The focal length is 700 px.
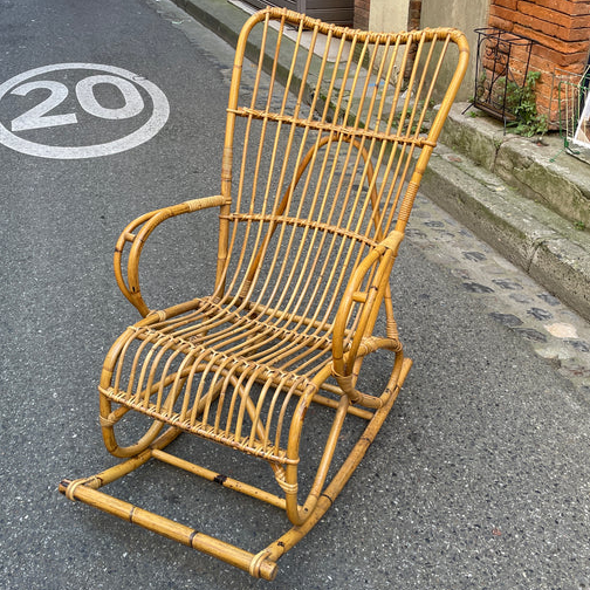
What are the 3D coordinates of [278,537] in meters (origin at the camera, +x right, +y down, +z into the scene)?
(-0.05, 0.74, 2.15)

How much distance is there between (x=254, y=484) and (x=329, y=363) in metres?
0.53

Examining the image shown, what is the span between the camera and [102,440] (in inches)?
98.9

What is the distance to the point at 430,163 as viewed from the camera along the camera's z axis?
170 inches

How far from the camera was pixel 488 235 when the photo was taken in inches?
149

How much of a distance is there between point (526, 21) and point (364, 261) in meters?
2.86

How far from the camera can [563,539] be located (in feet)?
6.97

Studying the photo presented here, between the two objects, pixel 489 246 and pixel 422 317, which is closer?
pixel 422 317

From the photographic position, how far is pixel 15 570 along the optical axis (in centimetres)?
203

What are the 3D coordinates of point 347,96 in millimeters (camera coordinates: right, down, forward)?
(411, -1566, 5528)

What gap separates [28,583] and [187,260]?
6.32 feet

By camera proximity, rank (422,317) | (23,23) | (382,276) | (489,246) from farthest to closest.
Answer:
1. (23,23)
2. (489,246)
3. (422,317)
4. (382,276)

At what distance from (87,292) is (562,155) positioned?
259 centimetres

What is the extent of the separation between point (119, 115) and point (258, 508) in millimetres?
4164

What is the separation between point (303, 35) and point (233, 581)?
6.32m

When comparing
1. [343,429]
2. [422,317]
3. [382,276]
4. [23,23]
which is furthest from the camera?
[23,23]

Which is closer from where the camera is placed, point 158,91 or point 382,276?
point 382,276

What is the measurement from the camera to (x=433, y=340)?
304 centimetres

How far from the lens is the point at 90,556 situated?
208 centimetres

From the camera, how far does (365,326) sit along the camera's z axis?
2020 millimetres

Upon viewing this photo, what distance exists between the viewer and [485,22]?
455cm

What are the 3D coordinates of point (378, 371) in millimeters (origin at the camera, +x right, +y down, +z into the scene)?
(342, 313, 2871)

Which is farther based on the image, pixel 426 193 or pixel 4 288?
pixel 426 193
